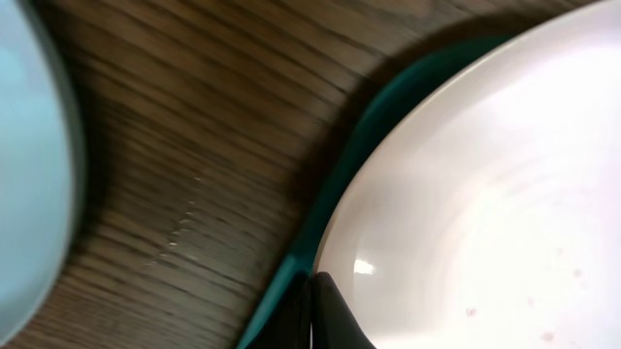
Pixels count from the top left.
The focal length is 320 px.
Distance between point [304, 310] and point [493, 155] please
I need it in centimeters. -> ~8.8 centimeters
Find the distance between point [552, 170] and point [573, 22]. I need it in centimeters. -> ~5.0 centimeters
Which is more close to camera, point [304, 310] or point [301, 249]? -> point [304, 310]
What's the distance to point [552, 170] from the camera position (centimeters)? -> ~11.7 centimeters
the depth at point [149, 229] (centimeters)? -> ~12.3 centimeters
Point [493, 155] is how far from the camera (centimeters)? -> ~11.4 centimeters
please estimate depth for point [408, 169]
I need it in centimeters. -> ~11.1 centimeters
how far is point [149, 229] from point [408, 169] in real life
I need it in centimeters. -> ~10.1 centimeters
